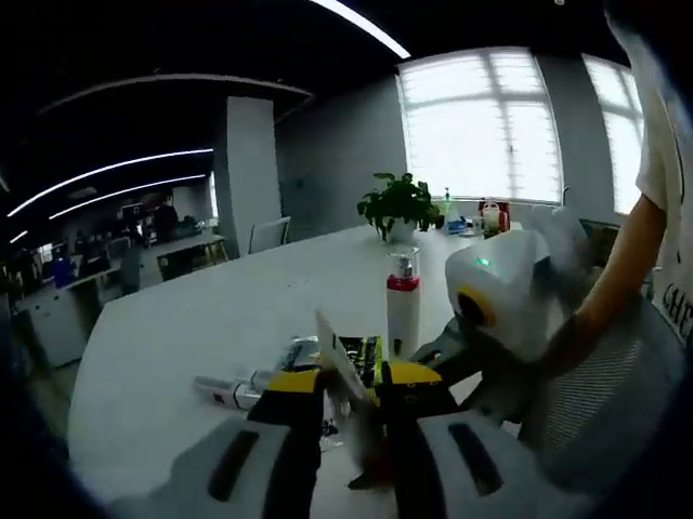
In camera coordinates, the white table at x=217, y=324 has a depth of 44 cm.
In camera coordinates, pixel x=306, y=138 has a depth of 320 cm.
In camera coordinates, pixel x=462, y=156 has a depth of 207 cm.
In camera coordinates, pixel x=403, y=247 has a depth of 98 cm.
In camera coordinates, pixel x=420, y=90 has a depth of 209 cm.
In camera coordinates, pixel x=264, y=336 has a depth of 40 cm.
